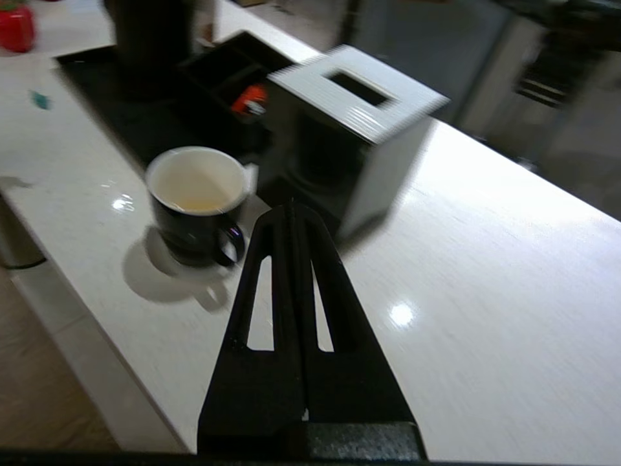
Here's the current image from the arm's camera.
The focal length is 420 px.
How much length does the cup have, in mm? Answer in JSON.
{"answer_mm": 119}
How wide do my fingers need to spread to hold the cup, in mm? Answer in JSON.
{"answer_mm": 80}
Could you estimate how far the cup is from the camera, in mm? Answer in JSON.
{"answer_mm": 412}
